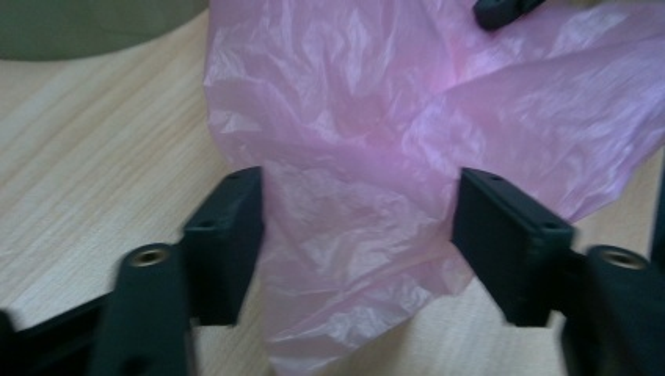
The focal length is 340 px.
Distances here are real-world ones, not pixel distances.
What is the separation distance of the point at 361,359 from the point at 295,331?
0.02m

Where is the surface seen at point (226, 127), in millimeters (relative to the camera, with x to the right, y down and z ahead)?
(-36, -21, 119)

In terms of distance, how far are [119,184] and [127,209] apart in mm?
11

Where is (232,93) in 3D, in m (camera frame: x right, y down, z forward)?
(-0.037, -0.036, 0.128)

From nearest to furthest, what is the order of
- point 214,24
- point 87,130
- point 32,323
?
point 32,323
point 87,130
point 214,24

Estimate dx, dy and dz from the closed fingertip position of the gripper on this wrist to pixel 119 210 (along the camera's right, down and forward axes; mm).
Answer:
(-85, 2, 6)

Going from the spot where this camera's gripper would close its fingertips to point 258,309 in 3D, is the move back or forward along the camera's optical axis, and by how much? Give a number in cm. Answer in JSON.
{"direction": "back", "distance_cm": 1.7}

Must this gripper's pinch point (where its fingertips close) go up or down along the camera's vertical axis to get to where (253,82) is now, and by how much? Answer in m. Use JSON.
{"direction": "up", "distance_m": 0.048}

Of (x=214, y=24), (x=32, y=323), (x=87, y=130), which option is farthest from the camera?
(x=214, y=24)

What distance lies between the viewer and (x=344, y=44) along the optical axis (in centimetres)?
14.6

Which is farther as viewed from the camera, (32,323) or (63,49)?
(63,49)

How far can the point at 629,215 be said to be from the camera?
5.35 inches

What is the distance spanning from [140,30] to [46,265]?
0.340 feet

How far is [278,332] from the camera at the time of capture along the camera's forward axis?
8.5 centimetres

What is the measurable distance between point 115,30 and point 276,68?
72 mm

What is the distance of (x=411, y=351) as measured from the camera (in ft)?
0.35

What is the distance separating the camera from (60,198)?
0.387 feet

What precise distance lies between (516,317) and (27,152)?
16.6 cm

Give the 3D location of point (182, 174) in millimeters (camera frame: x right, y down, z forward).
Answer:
(-56, -5, 127)

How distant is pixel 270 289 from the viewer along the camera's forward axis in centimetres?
9.0

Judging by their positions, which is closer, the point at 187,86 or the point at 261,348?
the point at 261,348

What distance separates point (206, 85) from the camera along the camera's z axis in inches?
5.13

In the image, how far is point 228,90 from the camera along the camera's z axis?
12.9 centimetres

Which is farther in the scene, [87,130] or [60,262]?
[87,130]

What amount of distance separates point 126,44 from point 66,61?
25 mm

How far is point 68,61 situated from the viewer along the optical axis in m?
0.14

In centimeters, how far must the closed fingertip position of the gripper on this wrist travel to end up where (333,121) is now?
3.5
